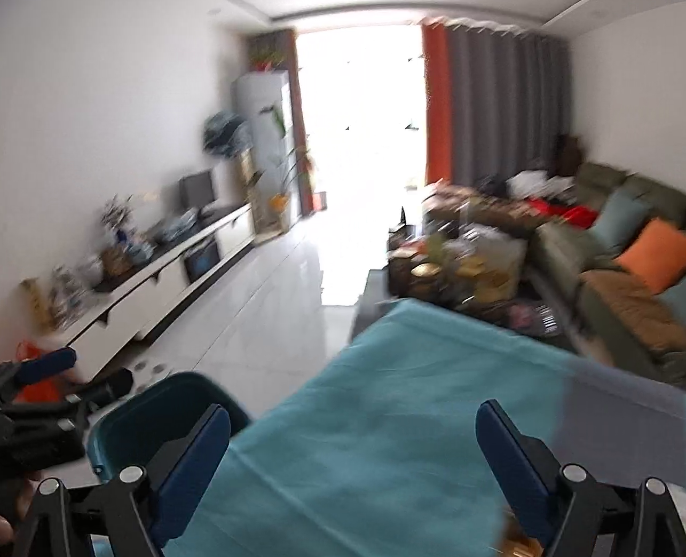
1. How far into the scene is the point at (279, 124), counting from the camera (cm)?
around 302.1 cm
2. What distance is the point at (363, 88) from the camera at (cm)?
around 349.7 cm
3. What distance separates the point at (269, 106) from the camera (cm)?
around 294.6 cm
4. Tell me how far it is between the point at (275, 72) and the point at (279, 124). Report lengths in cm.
around 62.1 cm
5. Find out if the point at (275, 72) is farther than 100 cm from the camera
yes
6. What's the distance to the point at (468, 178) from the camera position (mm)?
around 3294 mm
